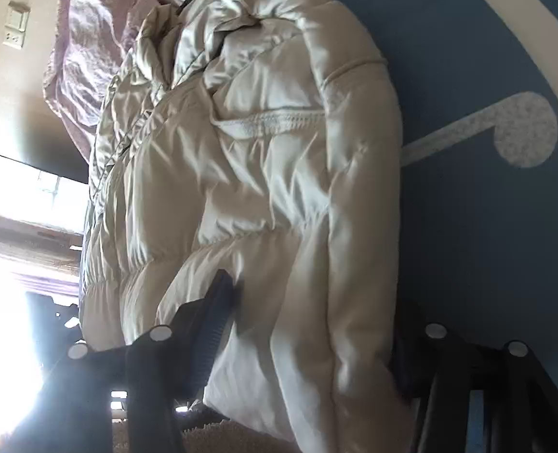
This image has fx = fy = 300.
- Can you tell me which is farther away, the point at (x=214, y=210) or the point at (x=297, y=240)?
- The point at (x=214, y=210).
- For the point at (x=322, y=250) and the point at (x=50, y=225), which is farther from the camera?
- The point at (x=50, y=225).
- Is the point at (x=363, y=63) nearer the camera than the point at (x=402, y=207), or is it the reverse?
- The point at (x=363, y=63).
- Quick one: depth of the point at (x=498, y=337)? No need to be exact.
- 3 in.
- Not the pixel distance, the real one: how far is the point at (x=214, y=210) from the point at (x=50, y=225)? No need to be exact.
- 136 in.
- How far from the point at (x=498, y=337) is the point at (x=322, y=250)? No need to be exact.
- 3 in.
